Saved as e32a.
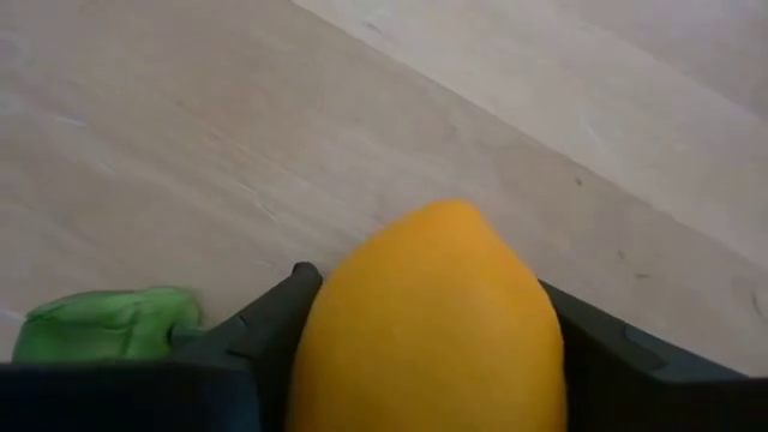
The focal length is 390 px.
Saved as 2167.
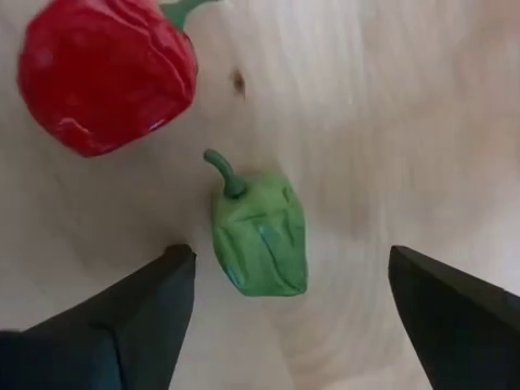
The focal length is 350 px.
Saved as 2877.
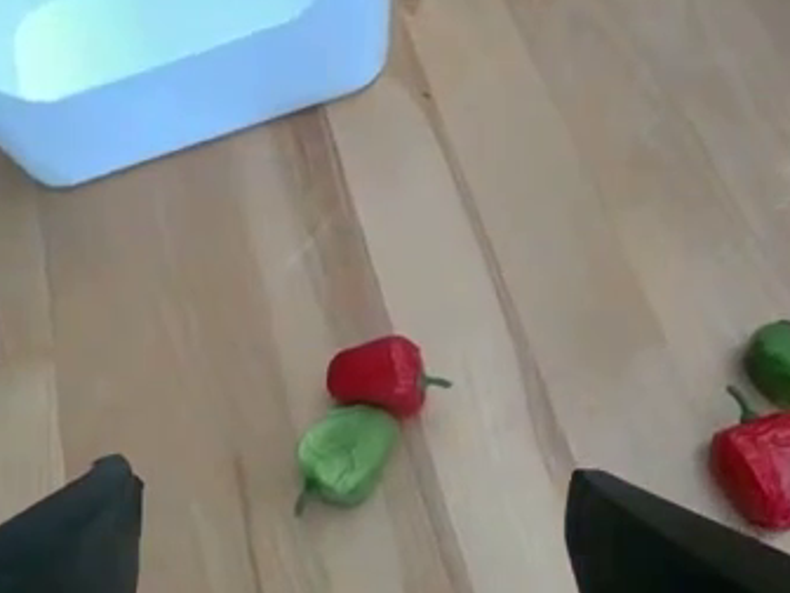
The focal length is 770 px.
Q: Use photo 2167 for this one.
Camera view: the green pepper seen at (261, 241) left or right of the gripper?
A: Horizontally, the green pepper seen at (261, 241) is offset from the gripper to the left.
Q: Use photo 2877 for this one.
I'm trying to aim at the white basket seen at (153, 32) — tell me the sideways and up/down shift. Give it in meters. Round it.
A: To line the gripper up with the white basket seen at (153, 32), it should move 0.08 m left and 0.08 m up.
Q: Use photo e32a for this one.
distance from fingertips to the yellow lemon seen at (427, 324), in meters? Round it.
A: Measured from the fingertips, the yellow lemon seen at (427, 324) is 0.04 m away.
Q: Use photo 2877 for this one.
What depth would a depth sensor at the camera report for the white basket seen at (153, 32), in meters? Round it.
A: The white basket seen at (153, 32) sits 0.38 m from the camera.
